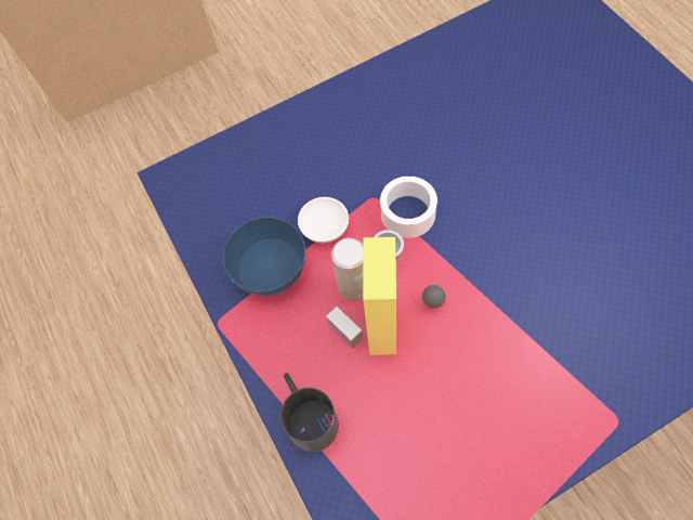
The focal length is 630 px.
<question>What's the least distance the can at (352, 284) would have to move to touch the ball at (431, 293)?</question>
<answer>9.0cm</answer>
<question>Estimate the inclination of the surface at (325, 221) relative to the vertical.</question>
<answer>90 degrees</answer>
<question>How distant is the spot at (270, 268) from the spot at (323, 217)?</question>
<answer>13.6cm</answer>
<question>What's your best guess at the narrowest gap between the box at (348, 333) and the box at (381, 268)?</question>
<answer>1.0cm</answer>
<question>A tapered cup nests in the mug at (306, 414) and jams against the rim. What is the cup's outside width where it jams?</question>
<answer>7.5cm</answer>
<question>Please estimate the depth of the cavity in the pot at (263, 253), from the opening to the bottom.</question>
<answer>5.1cm</answer>
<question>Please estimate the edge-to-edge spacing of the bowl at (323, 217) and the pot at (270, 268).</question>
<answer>1.6cm</answer>
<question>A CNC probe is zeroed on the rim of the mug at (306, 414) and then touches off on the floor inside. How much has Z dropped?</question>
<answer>7.2cm</answer>
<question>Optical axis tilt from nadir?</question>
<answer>27 degrees</answer>
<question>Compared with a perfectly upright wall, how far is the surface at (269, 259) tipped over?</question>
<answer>90 degrees</answer>
